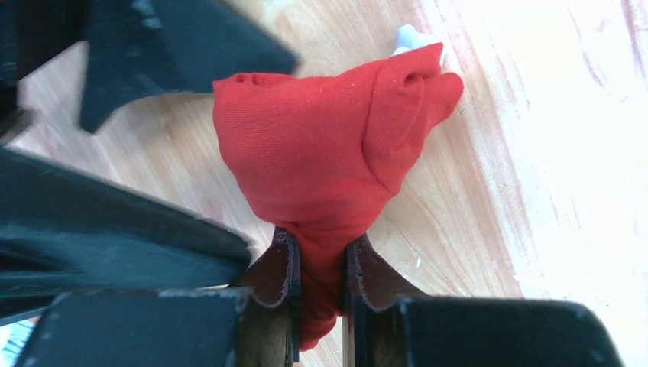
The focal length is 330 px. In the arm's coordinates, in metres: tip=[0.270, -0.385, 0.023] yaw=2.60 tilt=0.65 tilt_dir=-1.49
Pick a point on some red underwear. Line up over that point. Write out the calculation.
Red underwear: pixel (321, 153)
Going straight down, the gripper lands at: (337, 214)
Offset right in the image ≈ 0.015 m (measured in the arm's xy plane; from this camera angle, the point appears left of the landing spot)
Offset up in the image ≈ 0.045 m
Image right, in the arm's axes = (cos(yaw), sin(yaw)) = (cos(2.60), sin(2.60)) = (-0.857, 0.516)
Image up, in the arm's axes = (-sin(yaw), cos(yaw)) = (-0.516, -0.857)
Move = offset right × image right + offset up × image up = 0.015 × (-0.857, 0.516) + 0.045 × (-0.516, -0.857) = (-0.036, -0.031) m
New position = tip + move = (0.270, -0.385) + (-0.036, -0.031) = (0.234, -0.416) m
Length of the move = √((-0.036)² + (-0.031)²) = 0.048 m
Lined up before moving (within 0.02 m)? 0.048 ≥ 0.02, so no
